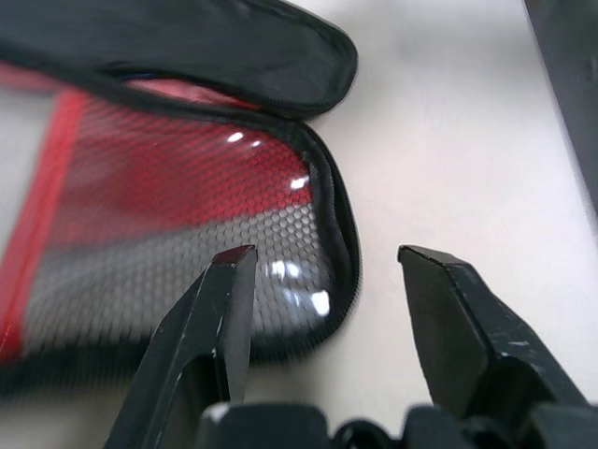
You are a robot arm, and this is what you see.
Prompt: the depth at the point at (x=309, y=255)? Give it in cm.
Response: Close to 14.6 centimeters.

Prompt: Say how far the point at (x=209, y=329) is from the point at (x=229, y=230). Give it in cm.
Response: roughly 8.5 centimeters

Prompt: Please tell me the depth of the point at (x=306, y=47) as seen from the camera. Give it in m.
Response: Estimated at 0.236 meters.

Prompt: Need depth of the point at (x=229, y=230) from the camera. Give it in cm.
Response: Roughly 14.7 centimeters from the viewpoint.

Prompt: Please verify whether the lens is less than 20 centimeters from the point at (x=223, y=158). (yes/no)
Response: yes

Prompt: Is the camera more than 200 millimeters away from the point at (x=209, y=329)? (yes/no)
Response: no

